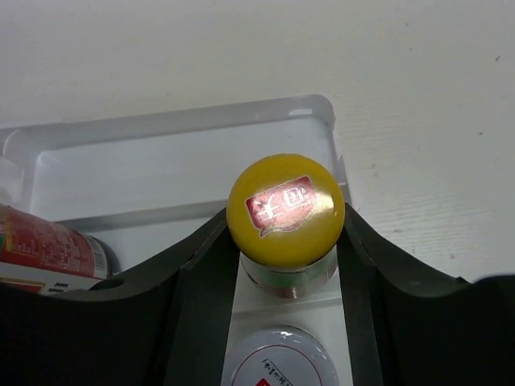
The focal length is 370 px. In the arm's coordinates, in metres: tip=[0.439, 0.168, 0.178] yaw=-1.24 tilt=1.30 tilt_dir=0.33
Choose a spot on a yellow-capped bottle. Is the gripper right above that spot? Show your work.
Yellow-capped bottle: pixel (285, 206)
Going straight down, the gripper lands at: (288, 212)
Gap right in the picture ≈ 0.001 m
Gap up in the picture ≈ -0.009 m
Picture right, in the arm's axes = (cos(yaw), sin(yaw)) = (cos(-1.24), sin(-1.24)) = (0.325, -0.946)
Picture up, in the arm's axes = (-sin(yaw), cos(yaw)) = (0.946, 0.325)
Move = gap right * picture right + gap up * picture up = 0.001 * (0.325, -0.946) + (-0.009) * (0.946, 0.325) = (-0.008, -0.004) m
Target = tip + move = (0.439, 0.168) + (-0.008, -0.004) = (0.431, 0.164) m
Distance to move = sqrt((-0.008)^2 + (-0.004)^2) = 0.009 m
Lined up (within 0.02 m)? 0.009 < 0.02, so yes
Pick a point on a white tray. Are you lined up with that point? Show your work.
White tray: pixel (135, 182)
Going straight down, the gripper lands at: (288, 212)
Gap right in the picture ≈ -0.138 m
Gap up in the picture ≈ 0.074 m
Picture right, in the arm's axes = (cos(yaw), sin(yaw)) = (cos(-1.24), sin(-1.24)) = (0.325, -0.946)
Picture up, in the arm's axes = (-sin(yaw), cos(yaw)) = (0.946, 0.325)
Move = gap right * picture right + gap up * picture up = -0.138 * (0.325, -0.946) + 0.074 * (0.946, 0.325) = (0.025, 0.155) m
Target = tip + move = (0.439, 0.168) + (0.025, 0.155) = (0.464, 0.323) m
Distance to move = sqrt(0.025^2 + 0.155^2) = 0.157 m
Lined up (within 0.02 m)? 0.157 >= 0.02, so no
